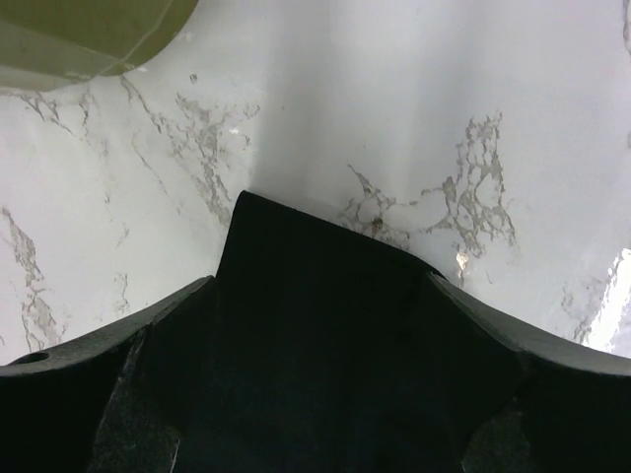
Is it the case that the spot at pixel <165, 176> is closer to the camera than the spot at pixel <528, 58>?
no

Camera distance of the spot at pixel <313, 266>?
approx. 153 mm

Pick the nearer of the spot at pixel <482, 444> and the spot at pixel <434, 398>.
the spot at pixel <482, 444>

